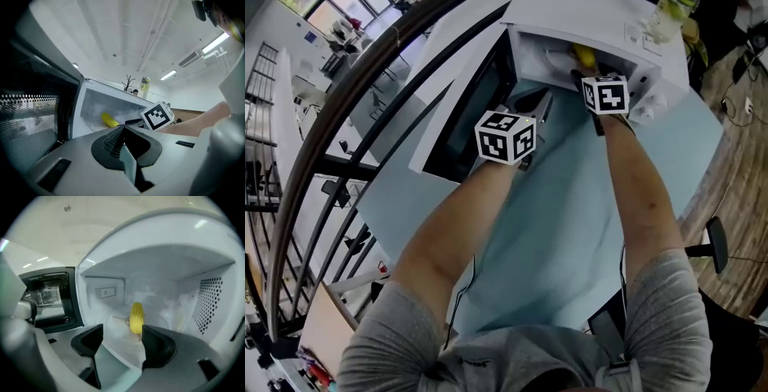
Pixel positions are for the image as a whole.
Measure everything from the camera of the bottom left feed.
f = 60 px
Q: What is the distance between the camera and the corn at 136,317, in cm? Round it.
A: About 17 cm.
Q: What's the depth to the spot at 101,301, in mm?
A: About 265 mm.
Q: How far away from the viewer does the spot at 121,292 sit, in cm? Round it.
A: About 37 cm.
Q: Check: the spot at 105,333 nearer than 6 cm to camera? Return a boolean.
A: False
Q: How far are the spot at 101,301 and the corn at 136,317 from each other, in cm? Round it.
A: About 18 cm.
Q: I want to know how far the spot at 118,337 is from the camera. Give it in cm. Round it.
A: About 14 cm.
